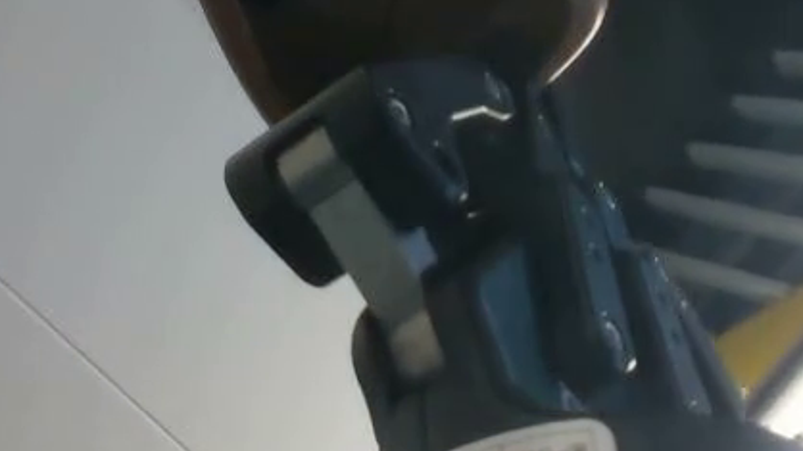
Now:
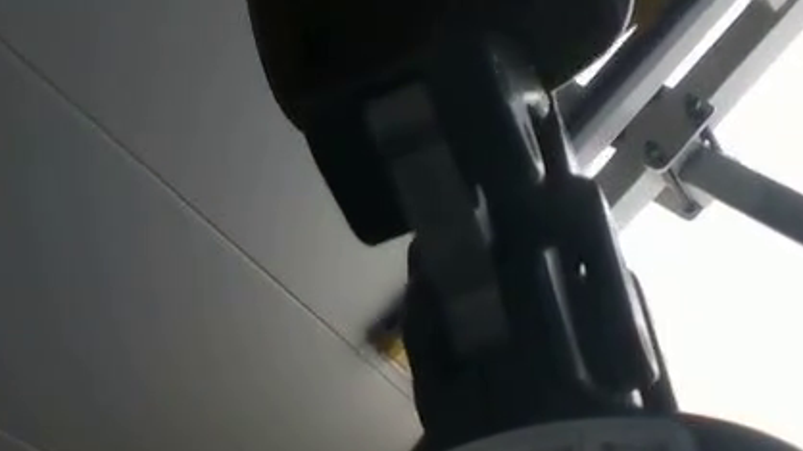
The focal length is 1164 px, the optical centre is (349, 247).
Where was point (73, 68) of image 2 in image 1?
[188, 413]
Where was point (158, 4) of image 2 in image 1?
[272, 352]
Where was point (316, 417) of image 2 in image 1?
out of view
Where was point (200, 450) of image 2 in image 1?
out of view
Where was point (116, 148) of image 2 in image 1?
out of view
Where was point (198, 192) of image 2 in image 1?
out of view
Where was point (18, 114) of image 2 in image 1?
out of view
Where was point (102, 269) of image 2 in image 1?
out of view
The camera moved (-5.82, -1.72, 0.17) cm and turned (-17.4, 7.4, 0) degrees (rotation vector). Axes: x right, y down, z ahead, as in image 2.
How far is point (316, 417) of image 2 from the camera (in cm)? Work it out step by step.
Match in image 1: out of view, so can't triangulate
Depth ≈ 228.7 cm
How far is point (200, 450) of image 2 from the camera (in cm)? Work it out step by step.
Match in image 1: out of view, so can't triangulate
Depth ≈ 211.7 cm
